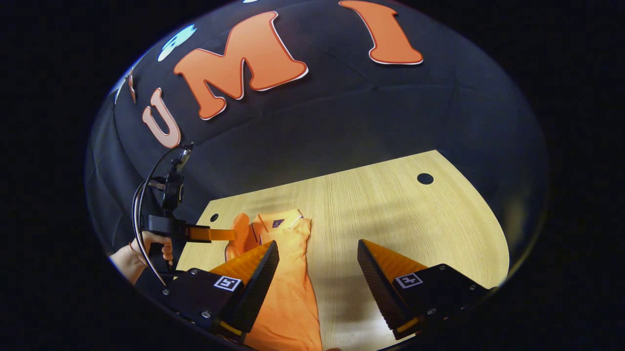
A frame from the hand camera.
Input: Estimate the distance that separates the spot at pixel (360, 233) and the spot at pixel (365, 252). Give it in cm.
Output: 23.2
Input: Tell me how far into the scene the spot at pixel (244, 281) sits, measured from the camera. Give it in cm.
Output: 7.3
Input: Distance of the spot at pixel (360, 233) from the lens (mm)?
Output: 329
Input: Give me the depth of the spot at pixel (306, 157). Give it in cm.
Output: 50.5
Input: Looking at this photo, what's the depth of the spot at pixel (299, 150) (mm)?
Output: 484
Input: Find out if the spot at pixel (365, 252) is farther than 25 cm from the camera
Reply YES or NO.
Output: NO
